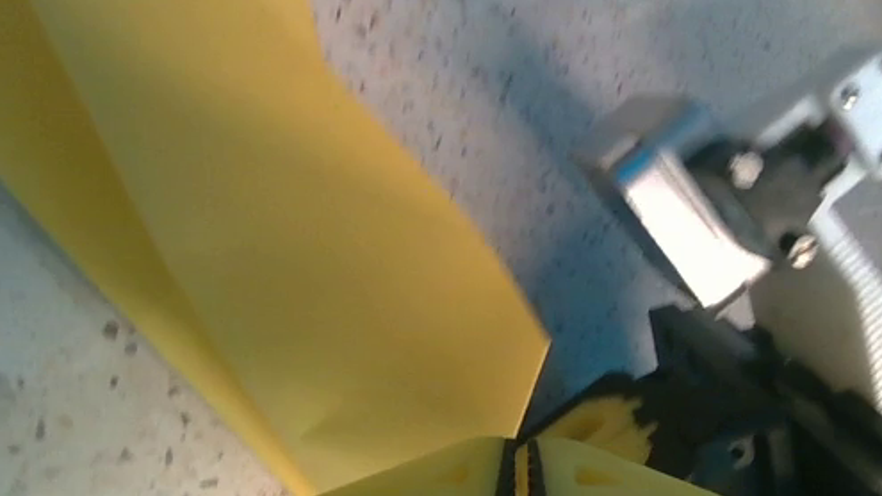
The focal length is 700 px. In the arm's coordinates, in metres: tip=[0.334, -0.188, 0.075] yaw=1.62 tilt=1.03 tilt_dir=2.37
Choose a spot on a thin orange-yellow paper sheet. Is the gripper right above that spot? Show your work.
Thin orange-yellow paper sheet: at (139, 79)
Spot straight below the gripper: (271, 425)
Gap right in the picture ~ -0.030 m
Gap up in the picture ~ 0.061 m
Picture right, in the arm's axes = (cos(yaw), sin(yaw)) = (cos(1.62), sin(1.62)) = (-0.049, 0.999)
Picture up, in the arm's axes = (-sin(yaw), cos(yaw)) = (-0.999, -0.049)
Move = gap right * picture right + gap up * picture up = -0.030 * (-0.049, 0.999) + 0.061 * (-0.999, -0.049) = (-0.059, -0.033) m
Target = tip + move = (0.334, -0.188) + (-0.059, -0.033) = (0.275, -0.221) m
Distance to move = sqrt((-0.059)**2 + (-0.033)**2) = 0.068 m
Lined up (within 0.02 m)? 0.068 >= 0.02, so no
